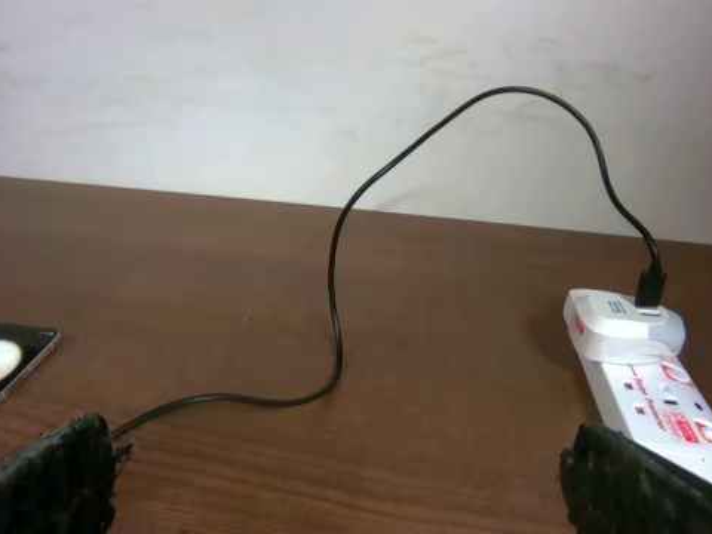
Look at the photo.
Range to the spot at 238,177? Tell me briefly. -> Looks like 63cm.
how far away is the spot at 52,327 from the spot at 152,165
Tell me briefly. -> Close to 31cm.
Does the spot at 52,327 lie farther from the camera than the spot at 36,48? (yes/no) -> No
